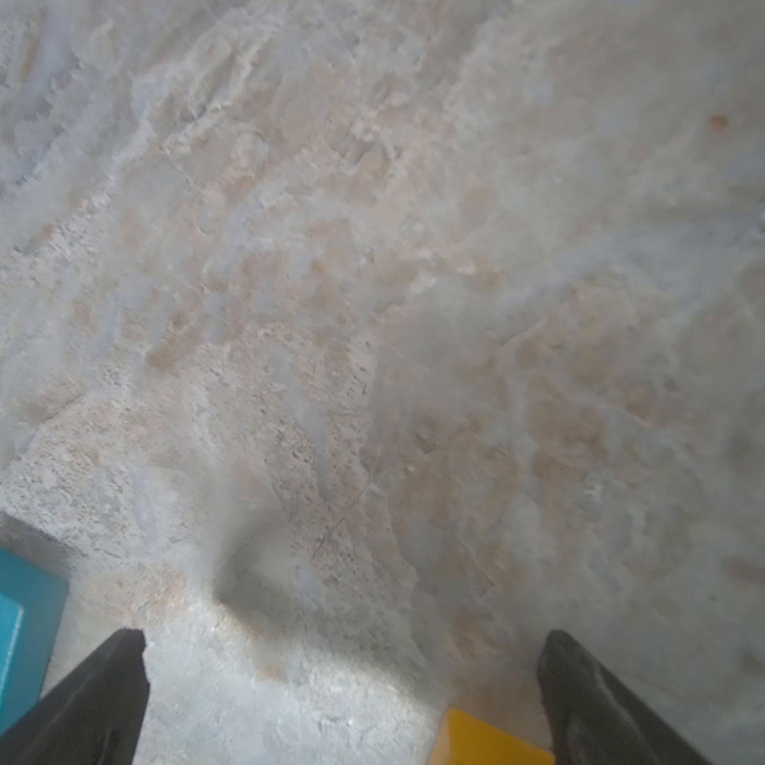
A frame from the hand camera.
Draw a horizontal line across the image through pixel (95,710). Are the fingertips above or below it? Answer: The fingertips appear above pixel (95,710) in the image.
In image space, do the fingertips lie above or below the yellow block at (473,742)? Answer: The fingertips appear above the yellow block at (473,742) in the 2D image.
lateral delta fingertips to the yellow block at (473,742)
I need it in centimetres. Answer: It's 3.0 cm to the right.
